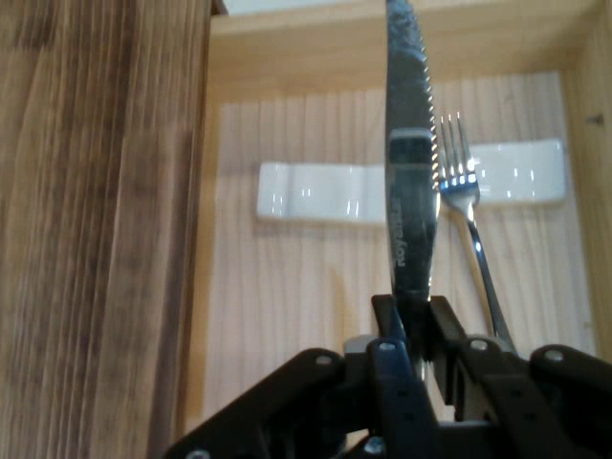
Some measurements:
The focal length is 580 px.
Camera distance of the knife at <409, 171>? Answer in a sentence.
Seen from the camera, the knife at <409, 171> lies at a depth of 0.162 m.
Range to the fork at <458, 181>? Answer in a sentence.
The distance between the camera and the fork at <458, 181> comes out to 0.417 m.
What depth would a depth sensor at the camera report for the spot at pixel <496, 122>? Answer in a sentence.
The z-distance from the camera to the spot at pixel <496, 122> is 0.453 m.
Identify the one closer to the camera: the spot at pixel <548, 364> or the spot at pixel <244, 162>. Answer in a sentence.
Comparing how far the spot at pixel <548, 364> and the spot at pixel <244, 162> are from the camera, the nearer is the spot at pixel <548, 364>.
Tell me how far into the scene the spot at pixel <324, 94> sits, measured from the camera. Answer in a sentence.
The distance between the camera and the spot at pixel <324, 94> comes out to 0.488 m.
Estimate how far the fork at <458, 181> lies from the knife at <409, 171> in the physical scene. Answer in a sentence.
The vector from the knife at <409, 171> to the fork at <458, 181> has a length of 0.268 m.
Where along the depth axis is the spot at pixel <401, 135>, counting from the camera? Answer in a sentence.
The spot at pixel <401, 135> sits 0.162 m from the camera.
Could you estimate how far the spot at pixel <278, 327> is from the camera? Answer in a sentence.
The spot at pixel <278, 327> appears at a camera distance of 0.441 m.
